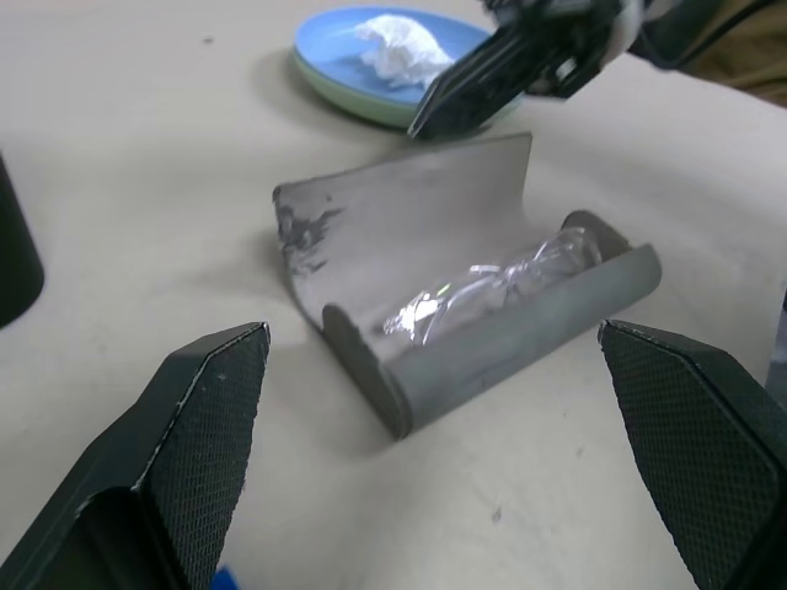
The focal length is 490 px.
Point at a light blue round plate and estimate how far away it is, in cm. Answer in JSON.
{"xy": [333, 52], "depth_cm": 39.6}
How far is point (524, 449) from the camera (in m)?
0.171
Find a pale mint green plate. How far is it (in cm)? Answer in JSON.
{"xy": [370, 110], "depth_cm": 31.7}
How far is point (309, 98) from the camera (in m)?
0.343
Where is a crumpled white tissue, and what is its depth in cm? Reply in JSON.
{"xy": [400, 42], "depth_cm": 34.9}
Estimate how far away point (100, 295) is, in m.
0.190
